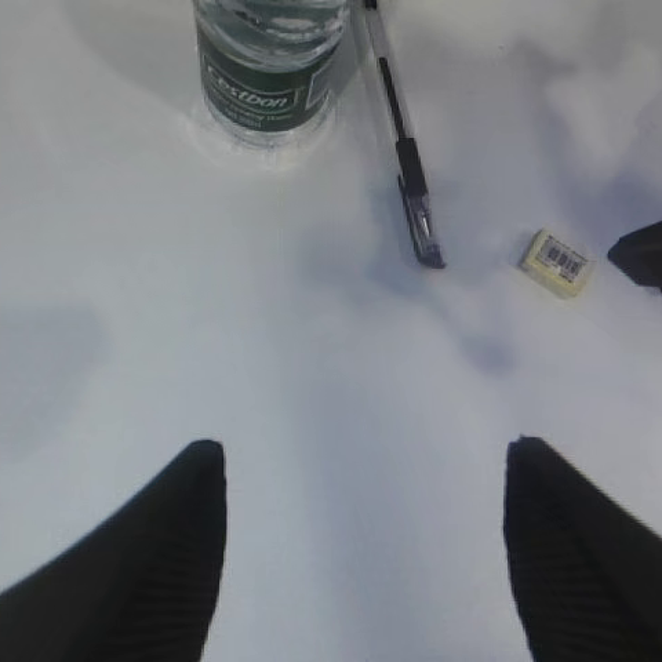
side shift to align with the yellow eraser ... 9.7cm to the right.
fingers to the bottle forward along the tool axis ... 16.6cm.
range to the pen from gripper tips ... 24.2cm.
